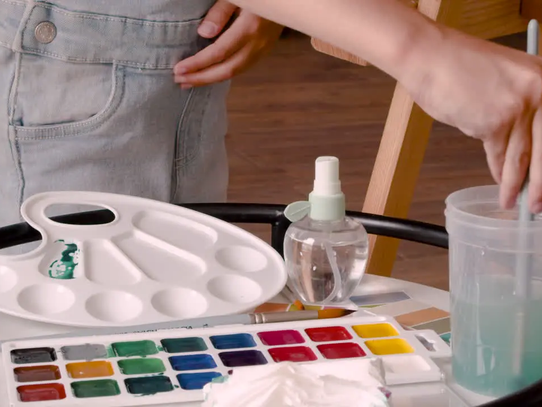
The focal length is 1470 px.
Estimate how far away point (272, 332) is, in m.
0.93
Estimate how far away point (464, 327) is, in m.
0.87
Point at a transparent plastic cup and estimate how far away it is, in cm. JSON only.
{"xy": [498, 294], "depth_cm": 85.0}
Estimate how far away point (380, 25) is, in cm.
83.0
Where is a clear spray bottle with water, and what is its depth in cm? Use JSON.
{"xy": [323, 242], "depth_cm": 101.1}
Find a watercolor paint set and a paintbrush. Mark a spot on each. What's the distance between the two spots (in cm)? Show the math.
Watercolor paint set: at (204, 358), depth ≈ 88.9 cm
Paintbrush: at (524, 245), depth ≈ 83.9 cm
Offset across the image ≈ 19.9 cm
Depth offset = 88.9 - 83.9 = 5.0 cm
Distance = √(offset across the image² + depth offset²) = √(19.9² + 5.0²) = 20.5 cm
